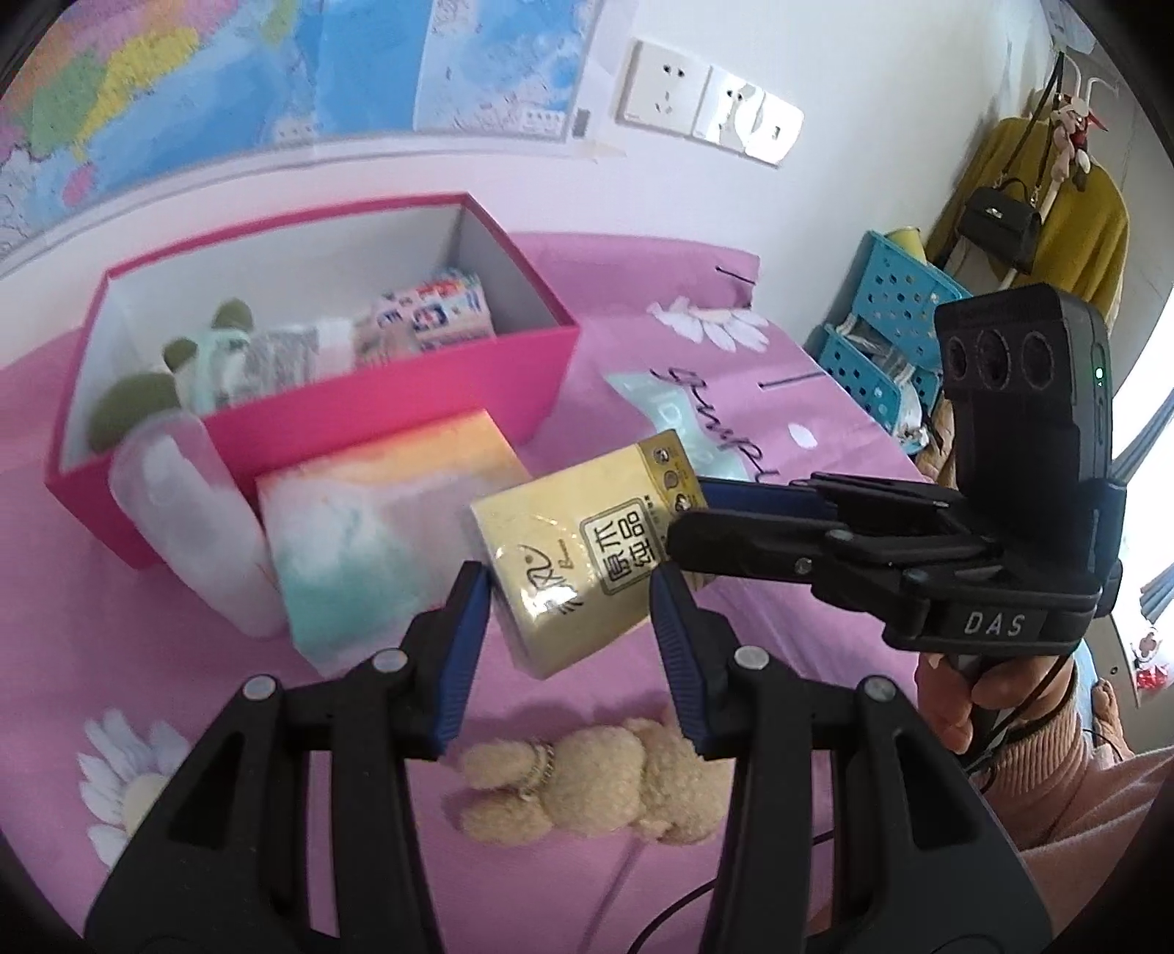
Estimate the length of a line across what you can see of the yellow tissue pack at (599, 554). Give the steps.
Physical span ≈ 4.9 cm
Edges: (568, 468), (628, 631)
Span in the image = sqrt((628 - 568)^2 + (631 - 468)^2) = 174 px
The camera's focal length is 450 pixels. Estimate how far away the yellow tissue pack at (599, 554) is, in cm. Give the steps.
Depth = focal length * physical span / span in the image = 450 * 4.9 / 174 = 12.7 cm
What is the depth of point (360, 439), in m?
0.195
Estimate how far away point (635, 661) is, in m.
0.211
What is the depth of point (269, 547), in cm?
15.1
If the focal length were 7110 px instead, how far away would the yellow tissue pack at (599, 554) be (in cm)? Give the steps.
Depth = focal length * physical span / span in the image = 7110 * 4.9 / 174 = 200.2 cm
